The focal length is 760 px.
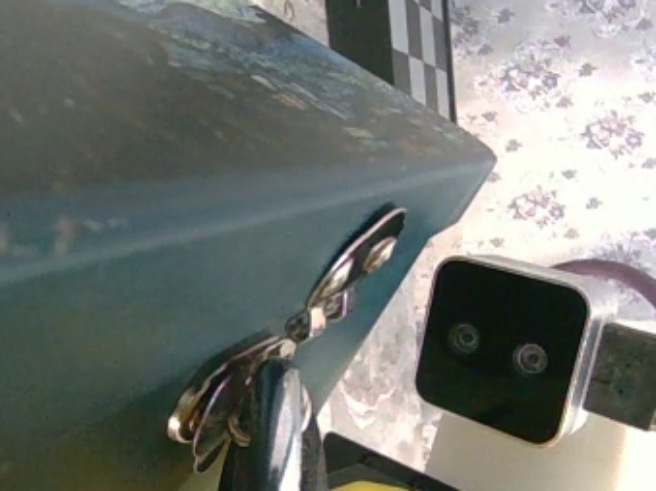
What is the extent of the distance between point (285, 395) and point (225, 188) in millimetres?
22

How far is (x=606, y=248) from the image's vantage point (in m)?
0.697

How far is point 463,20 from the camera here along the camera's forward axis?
0.726 meters

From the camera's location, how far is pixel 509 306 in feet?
0.650

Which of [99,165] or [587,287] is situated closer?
[99,165]

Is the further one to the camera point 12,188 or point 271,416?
point 271,416

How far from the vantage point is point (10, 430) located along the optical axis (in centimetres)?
6.1

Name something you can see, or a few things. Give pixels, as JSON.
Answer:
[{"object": "metal hasp", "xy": [362, 259]}]

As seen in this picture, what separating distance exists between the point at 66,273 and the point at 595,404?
16.4cm

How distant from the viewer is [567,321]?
18.9cm

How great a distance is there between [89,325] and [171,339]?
0.62 inches

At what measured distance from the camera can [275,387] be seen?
79 millimetres

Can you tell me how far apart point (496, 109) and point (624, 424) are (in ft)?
1.855

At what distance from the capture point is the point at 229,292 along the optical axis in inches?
3.19

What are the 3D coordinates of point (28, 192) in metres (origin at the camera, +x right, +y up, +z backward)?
(-0.022, 0.004, -0.053)

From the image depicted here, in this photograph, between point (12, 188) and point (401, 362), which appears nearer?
point (12, 188)

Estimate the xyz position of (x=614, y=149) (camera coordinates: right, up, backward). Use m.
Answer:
(0.246, 0.082, -0.691)

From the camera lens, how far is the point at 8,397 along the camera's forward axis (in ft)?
0.188
